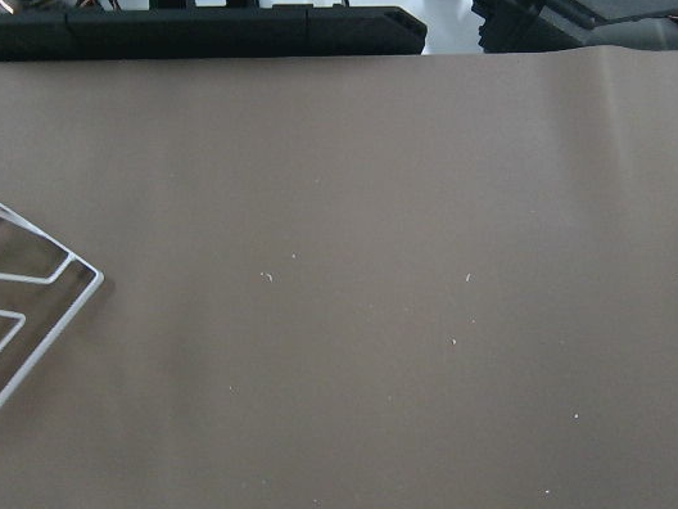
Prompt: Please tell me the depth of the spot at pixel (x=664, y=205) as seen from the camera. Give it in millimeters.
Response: ~523 mm

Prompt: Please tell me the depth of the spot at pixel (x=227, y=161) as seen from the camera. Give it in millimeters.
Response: ~493 mm

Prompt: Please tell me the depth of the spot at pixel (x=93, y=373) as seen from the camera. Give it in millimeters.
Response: ~456 mm

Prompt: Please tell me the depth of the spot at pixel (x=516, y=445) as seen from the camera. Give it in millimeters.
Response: ~476 mm

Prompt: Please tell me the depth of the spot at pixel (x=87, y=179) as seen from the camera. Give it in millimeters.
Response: ~480 mm

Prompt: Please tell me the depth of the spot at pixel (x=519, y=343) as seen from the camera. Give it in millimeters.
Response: ~490 mm

